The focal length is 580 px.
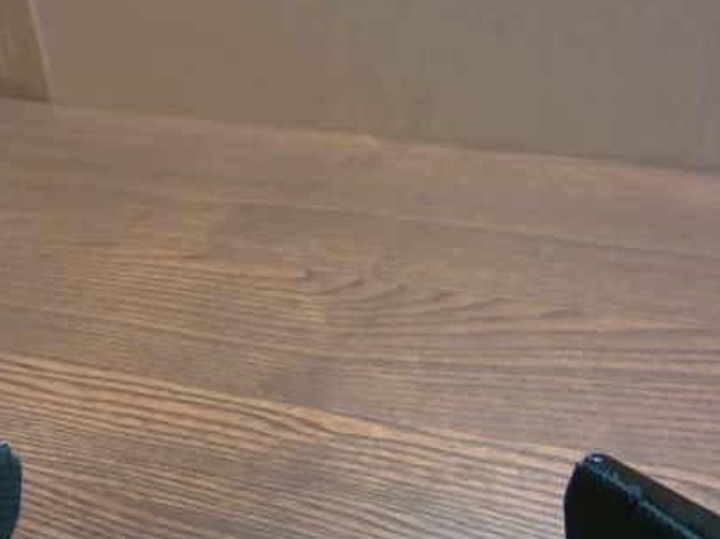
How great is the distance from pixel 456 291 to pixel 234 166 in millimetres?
250

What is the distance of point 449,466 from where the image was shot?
289mm

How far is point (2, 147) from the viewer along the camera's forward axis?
54.0 centimetres

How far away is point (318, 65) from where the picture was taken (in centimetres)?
58.4

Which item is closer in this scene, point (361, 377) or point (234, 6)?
point (361, 377)

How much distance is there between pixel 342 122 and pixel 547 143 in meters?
0.208

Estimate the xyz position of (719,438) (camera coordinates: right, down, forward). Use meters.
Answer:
(0.185, 0.088, 0.320)

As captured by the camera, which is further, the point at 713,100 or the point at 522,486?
the point at 713,100

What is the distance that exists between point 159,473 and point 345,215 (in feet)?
0.877

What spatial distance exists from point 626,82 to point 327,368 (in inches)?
16.41

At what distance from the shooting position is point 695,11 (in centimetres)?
52.4

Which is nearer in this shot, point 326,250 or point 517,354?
point 517,354

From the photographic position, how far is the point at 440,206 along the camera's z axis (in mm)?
500

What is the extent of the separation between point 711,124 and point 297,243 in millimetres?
414

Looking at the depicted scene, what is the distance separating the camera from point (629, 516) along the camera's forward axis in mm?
83

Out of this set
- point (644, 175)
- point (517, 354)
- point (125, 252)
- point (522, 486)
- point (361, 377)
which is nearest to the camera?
point (522, 486)

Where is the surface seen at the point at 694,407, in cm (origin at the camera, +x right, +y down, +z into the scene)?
(18.2, 7.6, 33.6)

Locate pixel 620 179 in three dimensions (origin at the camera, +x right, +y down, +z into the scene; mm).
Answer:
(240, -84, 565)

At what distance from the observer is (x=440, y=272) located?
422 millimetres

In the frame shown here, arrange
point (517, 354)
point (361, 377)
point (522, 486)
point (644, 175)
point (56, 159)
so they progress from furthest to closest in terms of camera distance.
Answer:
point (644, 175), point (56, 159), point (517, 354), point (361, 377), point (522, 486)

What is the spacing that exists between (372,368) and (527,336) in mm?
104

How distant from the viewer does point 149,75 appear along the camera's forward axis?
61.0 cm

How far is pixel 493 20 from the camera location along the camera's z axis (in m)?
0.543
